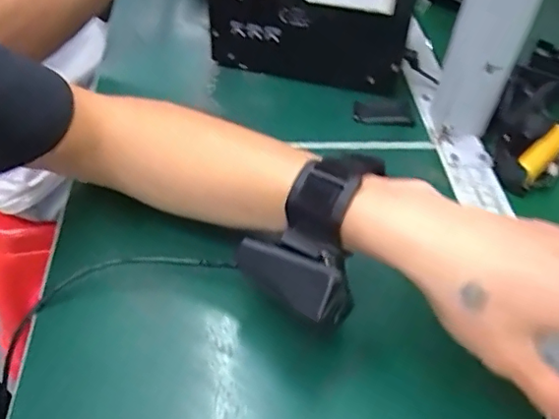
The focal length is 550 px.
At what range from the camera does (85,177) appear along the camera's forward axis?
0.38m

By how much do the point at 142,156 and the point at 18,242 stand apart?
51.3 cm

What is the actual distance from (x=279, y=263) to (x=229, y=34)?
0.933 ft

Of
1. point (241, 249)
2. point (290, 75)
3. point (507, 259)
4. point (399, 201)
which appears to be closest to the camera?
point (507, 259)

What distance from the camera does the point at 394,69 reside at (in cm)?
48.9

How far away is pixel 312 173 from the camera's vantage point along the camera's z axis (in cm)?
30.3

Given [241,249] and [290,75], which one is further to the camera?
[290,75]

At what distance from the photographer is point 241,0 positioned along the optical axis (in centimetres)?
48.3

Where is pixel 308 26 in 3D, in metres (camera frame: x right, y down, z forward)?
(0.026, -0.162, 0.488)

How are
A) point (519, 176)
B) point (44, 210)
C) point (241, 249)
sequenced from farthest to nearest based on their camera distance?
point (44, 210) → point (519, 176) → point (241, 249)

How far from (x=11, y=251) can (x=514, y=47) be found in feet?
3.23

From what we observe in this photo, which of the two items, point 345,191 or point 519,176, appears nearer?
point 345,191

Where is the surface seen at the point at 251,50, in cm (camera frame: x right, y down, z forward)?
(-2.6, -14.8, 51.5)

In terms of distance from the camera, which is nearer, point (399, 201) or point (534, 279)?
point (534, 279)

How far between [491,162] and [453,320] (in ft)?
0.75

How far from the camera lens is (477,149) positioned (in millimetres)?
474

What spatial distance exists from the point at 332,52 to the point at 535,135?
0.19 metres

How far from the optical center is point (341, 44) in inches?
19.19

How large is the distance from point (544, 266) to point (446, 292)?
0.154 feet

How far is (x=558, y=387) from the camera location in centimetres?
26.8

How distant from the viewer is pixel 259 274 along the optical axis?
31.8 cm

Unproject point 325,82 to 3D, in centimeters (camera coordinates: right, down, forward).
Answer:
(4.3, -11.9, 51.6)

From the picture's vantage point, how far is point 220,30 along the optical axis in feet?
1.68
